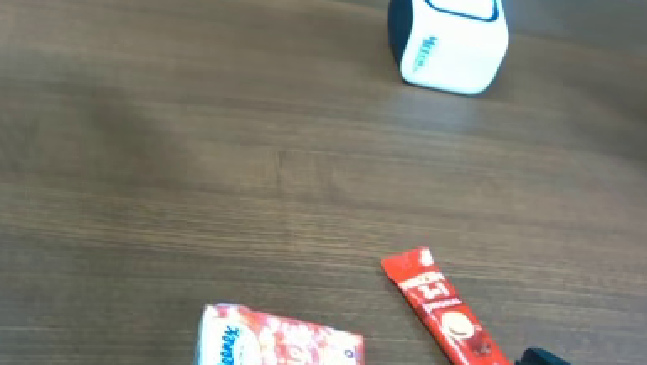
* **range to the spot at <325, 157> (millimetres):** 395
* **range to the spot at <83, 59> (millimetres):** 399
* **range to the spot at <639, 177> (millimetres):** 502
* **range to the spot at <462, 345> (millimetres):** 295
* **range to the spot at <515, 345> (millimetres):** 318
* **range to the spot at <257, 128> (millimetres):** 398
